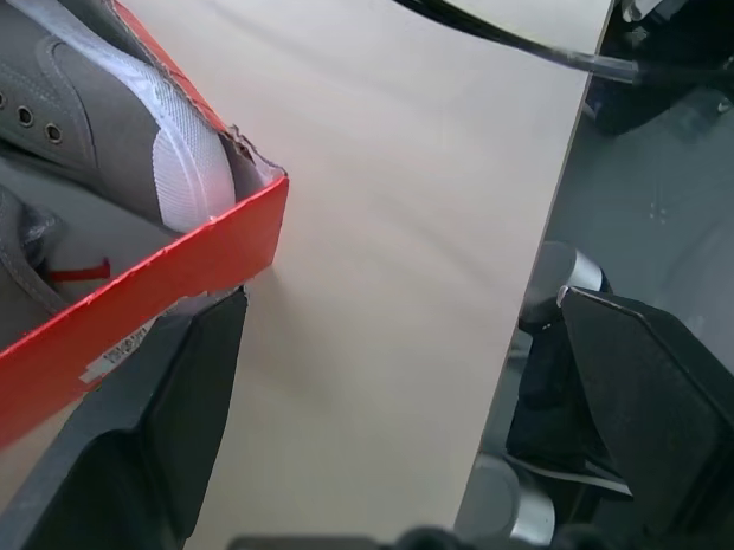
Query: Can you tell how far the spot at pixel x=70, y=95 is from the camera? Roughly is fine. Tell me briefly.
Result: Roughly 19 centimeters.
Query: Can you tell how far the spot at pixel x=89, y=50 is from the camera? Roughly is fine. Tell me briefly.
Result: Roughly 20 centimeters.
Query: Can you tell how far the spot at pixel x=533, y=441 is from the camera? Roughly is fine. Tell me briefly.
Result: Roughly 44 centimeters.
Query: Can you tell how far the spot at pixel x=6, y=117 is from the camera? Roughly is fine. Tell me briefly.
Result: Roughly 20 centimeters.
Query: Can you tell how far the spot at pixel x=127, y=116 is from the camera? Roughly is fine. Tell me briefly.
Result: Roughly 19 centimeters.
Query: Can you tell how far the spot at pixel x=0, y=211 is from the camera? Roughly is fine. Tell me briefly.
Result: Roughly 18 centimeters.
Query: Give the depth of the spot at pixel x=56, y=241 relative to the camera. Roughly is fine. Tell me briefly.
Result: Close to 22 centimeters.
